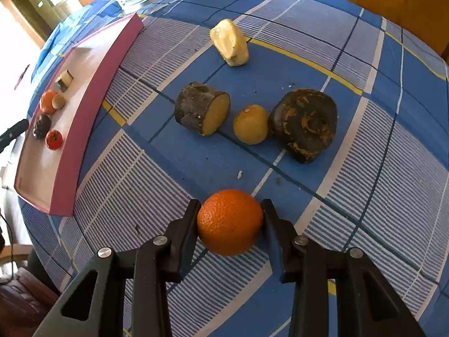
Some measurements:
Tell me if the small yellow fruit at x=250, y=126 is up or down from the orange at x=229, y=220 in this photo.
A) up
B) down
A
Does the orange at x=229, y=220 measure over 0.016 m across?
A) No
B) Yes
B
Quick check: is the small yellow fruit at x=250, y=126 narrow enough for fingers that open to 0.0096 m?
A) No
B) Yes
A
